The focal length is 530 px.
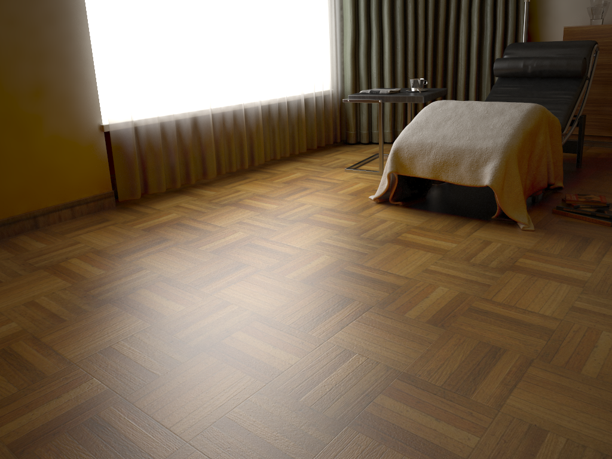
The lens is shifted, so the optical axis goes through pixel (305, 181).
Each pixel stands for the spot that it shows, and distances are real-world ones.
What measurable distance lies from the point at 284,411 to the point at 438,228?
1407 mm

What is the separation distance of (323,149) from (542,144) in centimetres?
202

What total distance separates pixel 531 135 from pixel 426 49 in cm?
203

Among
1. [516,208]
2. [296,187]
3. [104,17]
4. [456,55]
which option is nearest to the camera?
[516,208]

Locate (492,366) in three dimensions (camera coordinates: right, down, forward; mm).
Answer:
(502, 497, 1420)

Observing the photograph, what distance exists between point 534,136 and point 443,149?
1.53 ft

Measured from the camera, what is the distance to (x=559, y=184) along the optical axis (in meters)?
2.92

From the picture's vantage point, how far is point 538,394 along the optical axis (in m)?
1.30

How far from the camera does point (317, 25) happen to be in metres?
4.07

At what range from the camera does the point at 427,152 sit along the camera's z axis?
2619 mm

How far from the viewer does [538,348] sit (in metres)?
1.49

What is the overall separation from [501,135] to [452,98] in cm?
216

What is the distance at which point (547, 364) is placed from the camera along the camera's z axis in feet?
4.65

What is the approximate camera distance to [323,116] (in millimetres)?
4254

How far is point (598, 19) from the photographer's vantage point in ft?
12.9

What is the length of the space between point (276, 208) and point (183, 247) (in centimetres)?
65

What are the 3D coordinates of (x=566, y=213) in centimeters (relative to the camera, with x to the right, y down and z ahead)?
(125, 15, 254)

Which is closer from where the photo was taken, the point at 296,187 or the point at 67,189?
the point at 67,189

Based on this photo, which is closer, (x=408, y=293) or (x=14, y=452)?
(x=14, y=452)

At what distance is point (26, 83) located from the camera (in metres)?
2.59

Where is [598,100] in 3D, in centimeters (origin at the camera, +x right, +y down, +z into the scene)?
(219, -61, 395)

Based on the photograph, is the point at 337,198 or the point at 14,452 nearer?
the point at 14,452

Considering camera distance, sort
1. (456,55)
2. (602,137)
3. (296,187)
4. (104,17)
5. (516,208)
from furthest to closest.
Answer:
(456,55) > (602,137) > (296,187) > (104,17) > (516,208)
